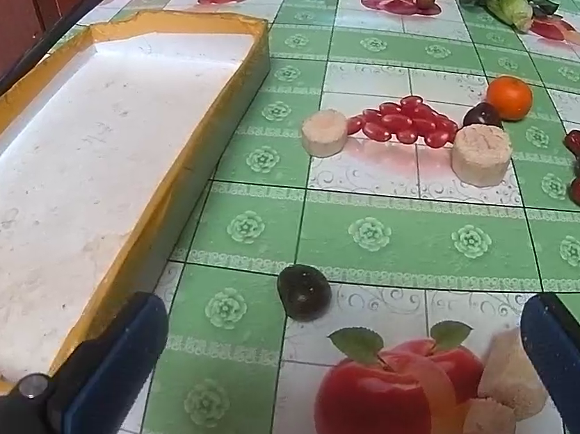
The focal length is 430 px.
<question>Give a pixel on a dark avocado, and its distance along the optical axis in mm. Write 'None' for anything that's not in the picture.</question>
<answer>(304, 291), 184 mm</answer>
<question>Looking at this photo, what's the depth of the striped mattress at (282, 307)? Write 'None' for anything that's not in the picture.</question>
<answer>None</answer>
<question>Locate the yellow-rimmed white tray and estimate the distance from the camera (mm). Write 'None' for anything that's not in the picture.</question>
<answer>(238, 103), 268 mm</answer>
